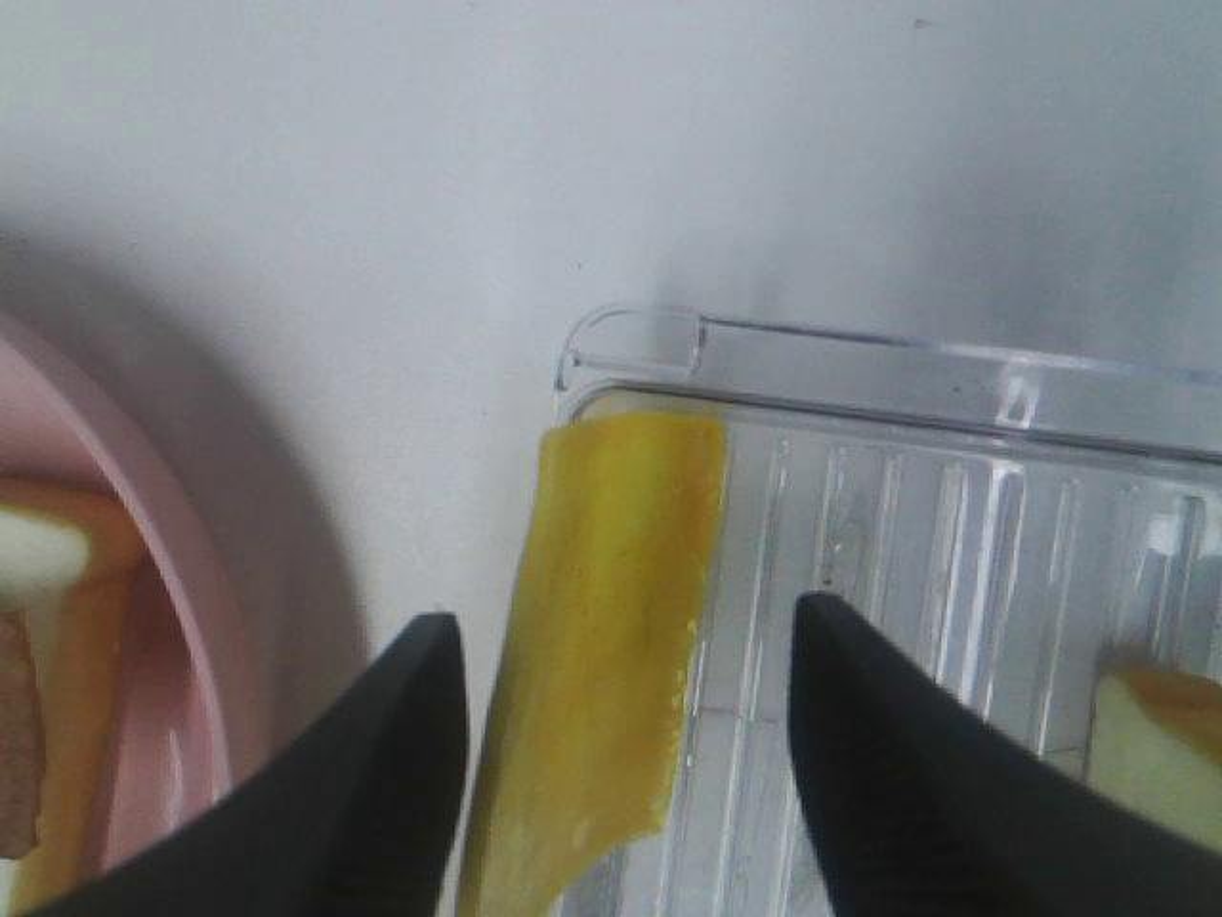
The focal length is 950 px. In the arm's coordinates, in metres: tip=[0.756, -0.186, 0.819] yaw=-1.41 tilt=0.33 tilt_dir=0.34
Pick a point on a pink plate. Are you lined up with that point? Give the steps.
Pink plate: pixel (188, 730)
Spot straight below the gripper: (622, 591)
Error right in the picture ≈ -0.085 m
Error up in the picture ≈ -0.033 m
Picture right, in the arm's axes = (cos(yaw), sin(yaw)) = (cos(-1.41), sin(-1.41)) = (0.160, -0.987)
Picture up, in the arm's axes = (-sin(yaw), cos(yaw)) = (0.987, 0.160)
Move = error right × picture right + error up × picture up = -0.085 × (0.160, -0.987) + (-0.033) × (0.987, 0.160) = (-0.046, 0.079) m
Target = tip + move = (0.756, -0.186) + (-0.046, 0.079) = (0.710, -0.107) m
Distance to move = √((-0.046)² + 0.079²) = 0.091 m
Lined up (within 0.02 m)? 0.091 ≥ 0.02, so no
